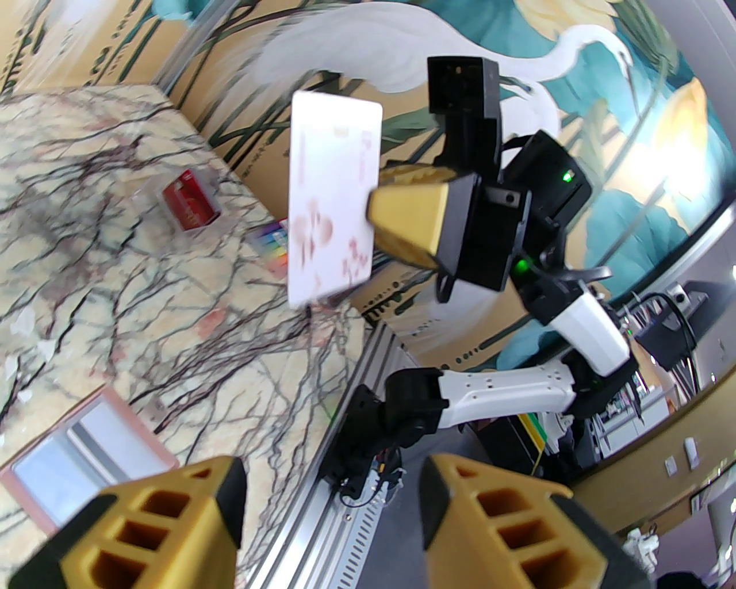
straight-line distance the spot at pixel (x=341, y=152) to the red card at (x=190, y=201) = 39.1 centimetres.
the spot at pixel (x=464, y=99) ↔ the spot at pixel (x=368, y=422) distance = 40.7 centimetres.
farther from viewpoint the red card at (x=190, y=201) vs the spot at pixel (x=106, y=478) = The red card at (x=190, y=201).
